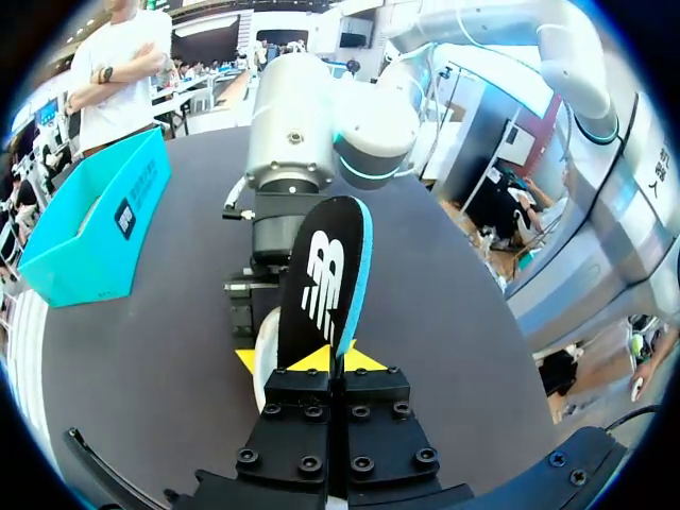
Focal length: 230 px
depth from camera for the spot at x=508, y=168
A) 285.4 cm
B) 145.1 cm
B
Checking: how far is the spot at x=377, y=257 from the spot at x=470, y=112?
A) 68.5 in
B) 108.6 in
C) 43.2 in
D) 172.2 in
A
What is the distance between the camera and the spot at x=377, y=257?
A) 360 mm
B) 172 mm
A
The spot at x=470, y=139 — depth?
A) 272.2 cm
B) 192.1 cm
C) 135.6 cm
C
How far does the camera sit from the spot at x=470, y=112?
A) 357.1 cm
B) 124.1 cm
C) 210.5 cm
B
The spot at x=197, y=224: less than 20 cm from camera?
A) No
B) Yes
A
